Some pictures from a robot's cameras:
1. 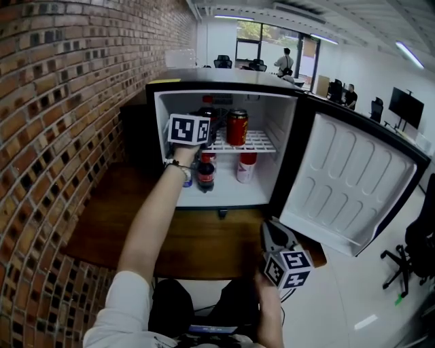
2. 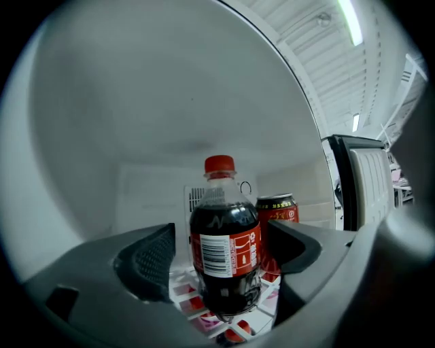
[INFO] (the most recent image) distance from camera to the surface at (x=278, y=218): 4in
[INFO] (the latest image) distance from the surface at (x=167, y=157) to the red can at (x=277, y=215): 6in
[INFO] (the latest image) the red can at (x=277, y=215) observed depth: 4in
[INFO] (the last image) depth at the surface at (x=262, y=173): 11in
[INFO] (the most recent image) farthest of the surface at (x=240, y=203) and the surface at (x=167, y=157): the surface at (x=167, y=157)
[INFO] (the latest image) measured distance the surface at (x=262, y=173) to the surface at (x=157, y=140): 11in
